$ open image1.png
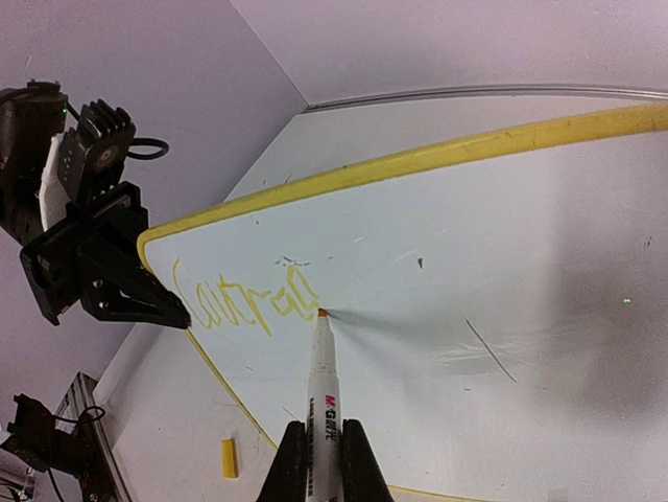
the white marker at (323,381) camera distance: 10.7 centimetres
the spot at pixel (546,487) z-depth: 14.0 centimetres
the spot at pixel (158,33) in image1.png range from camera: 54.1 centimetres
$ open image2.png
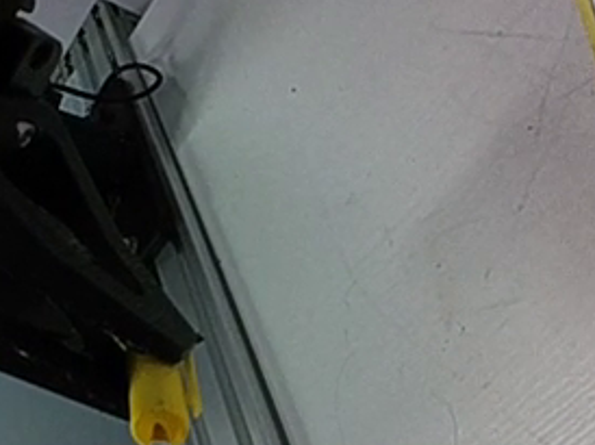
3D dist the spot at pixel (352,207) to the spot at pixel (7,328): 26.2 centimetres
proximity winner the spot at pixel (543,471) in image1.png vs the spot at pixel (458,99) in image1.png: the spot at pixel (543,471) in image1.png
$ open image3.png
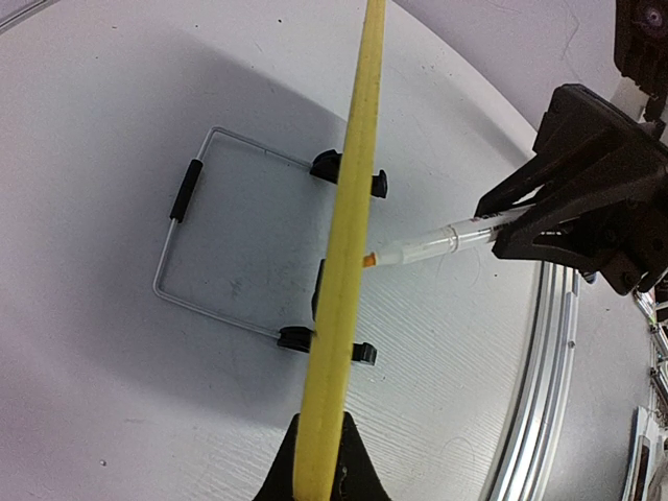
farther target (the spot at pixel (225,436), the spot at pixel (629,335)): the spot at pixel (629,335)
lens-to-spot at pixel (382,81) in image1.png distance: 62.4 centimetres
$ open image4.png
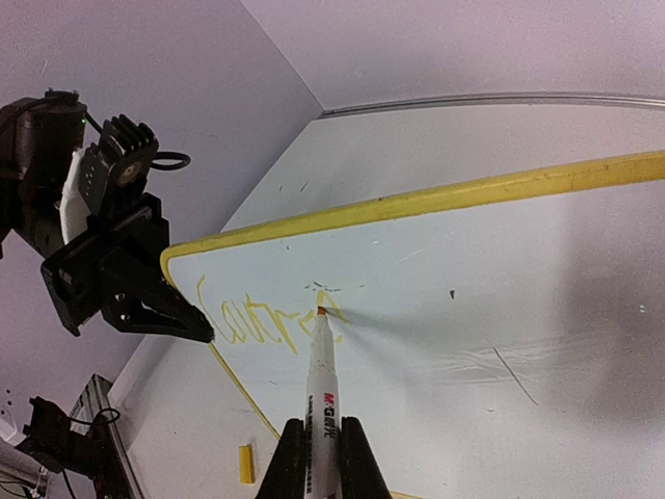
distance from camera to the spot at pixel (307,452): 8.0 centimetres
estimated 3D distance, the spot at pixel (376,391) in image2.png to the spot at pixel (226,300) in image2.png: 13.0 centimetres
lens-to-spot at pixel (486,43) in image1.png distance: 43.5 centimetres
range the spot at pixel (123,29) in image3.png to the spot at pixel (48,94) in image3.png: 11.7 centimetres
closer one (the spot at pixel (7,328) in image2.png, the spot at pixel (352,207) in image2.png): the spot at pixel (7,328) in image2.png
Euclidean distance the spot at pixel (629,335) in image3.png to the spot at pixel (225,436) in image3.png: 76.5 centimetres
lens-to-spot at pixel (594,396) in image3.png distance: 40.2 centimetres
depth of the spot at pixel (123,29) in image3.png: 29.5 centimetres
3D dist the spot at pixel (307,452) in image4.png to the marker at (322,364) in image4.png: 3.7 centimetres
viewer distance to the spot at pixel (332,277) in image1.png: 12.9 centimetres
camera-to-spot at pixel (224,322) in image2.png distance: 42.7 centimetres
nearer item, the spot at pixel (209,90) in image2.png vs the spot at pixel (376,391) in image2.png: the spot at pixel (376,391) in image2.png
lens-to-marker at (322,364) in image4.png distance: 11.4 centimetres
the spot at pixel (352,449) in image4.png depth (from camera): 7.6 centimetres
